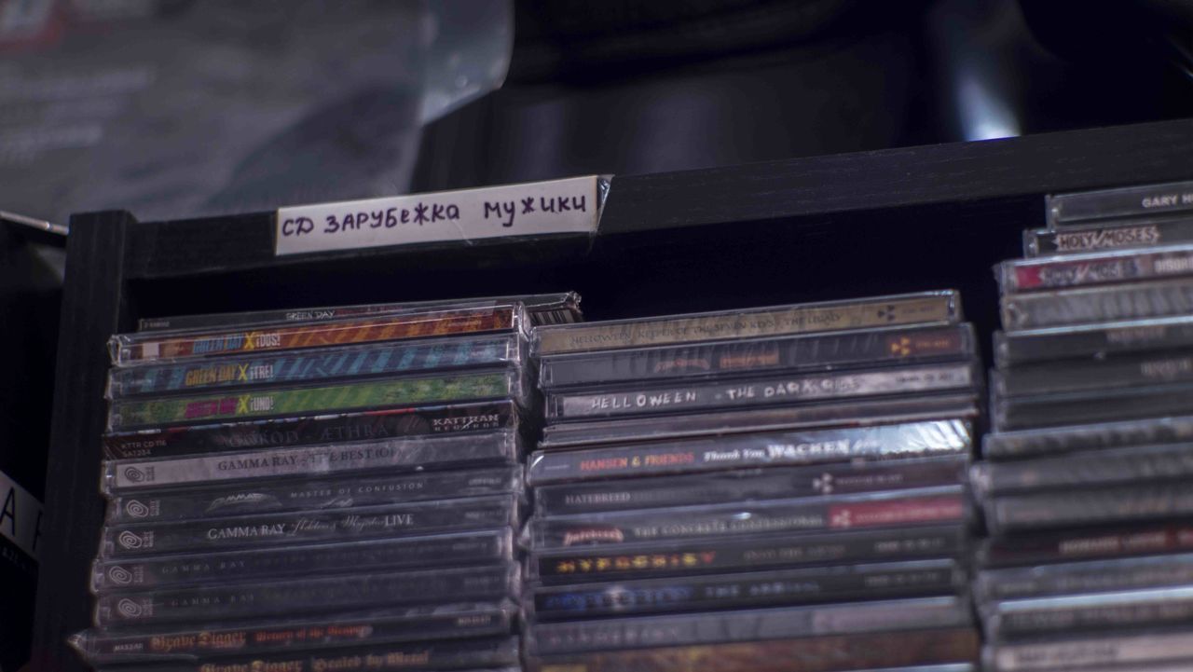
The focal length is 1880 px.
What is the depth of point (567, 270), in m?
0.561
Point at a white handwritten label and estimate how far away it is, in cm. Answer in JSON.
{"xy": [443, 216], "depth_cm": 54.7}
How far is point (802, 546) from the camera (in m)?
0.483
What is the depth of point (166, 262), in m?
0.558
